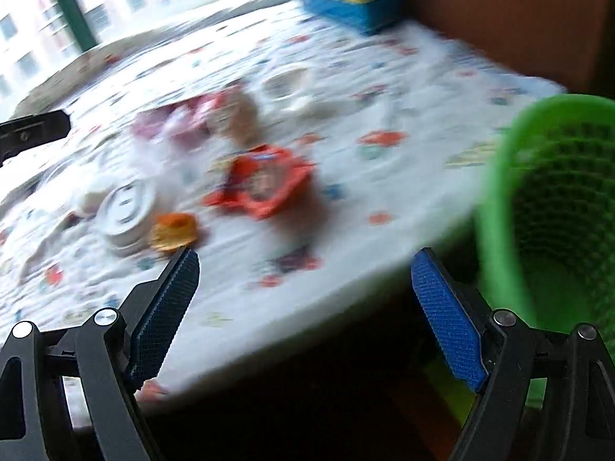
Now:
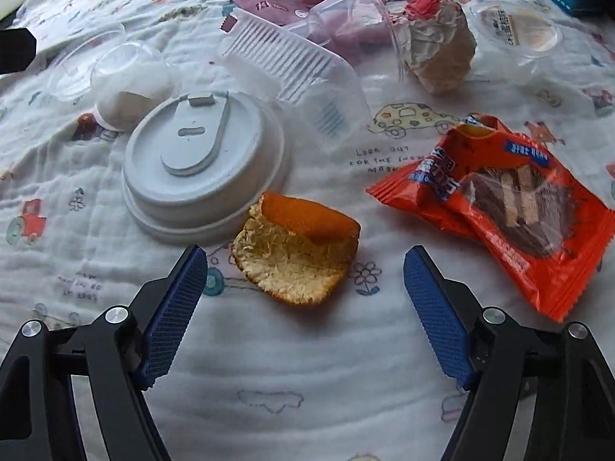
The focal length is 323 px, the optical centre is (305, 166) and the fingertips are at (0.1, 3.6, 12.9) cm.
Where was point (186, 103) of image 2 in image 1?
[122, 190]
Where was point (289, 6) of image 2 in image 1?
[160, 122]
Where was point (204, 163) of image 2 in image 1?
[134, 213]
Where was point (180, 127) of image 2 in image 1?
[120, 202]
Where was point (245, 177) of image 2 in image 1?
[152, 213]
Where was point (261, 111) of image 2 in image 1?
[155, 183]
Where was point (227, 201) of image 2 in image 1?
[146, 225]
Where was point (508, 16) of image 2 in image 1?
[281, 77]
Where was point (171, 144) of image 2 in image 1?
[118, 210]
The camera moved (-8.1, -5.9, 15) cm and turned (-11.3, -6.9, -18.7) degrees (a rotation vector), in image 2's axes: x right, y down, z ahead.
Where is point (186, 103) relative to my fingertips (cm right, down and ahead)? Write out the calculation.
Match in image 1: (122, 190)
Lens distortion: too large to triangulate
Depth by eye ≈ 16.8 cm
Right of the camera ≈ -6.6 cm
Down from the camera ≈ -3.5 cm
From the fingertips = (right, down, depth) − fingertips = (-6.6, -3.5, 16.8) − (0.1, 3.6, 12.9) = (-6.7, -7.1, 3.9) cm
Between the fingers? no
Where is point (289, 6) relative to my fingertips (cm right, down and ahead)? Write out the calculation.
Match in image 1: (160, 122)
Lens distortion: too large to triangulate
Depth by eye ≈ 19.1 cm
Right of the camera ≈ -1.0 cm
Down from the camera ≈ -10.4 cm
From the fingertips = (right, down, depth) − fingertips = (-1.0, -10.4, 19.1) − (0.1, 3.6, 12.9) = (-1.1, -14.0, 6.2) cm
Between the fingers? no
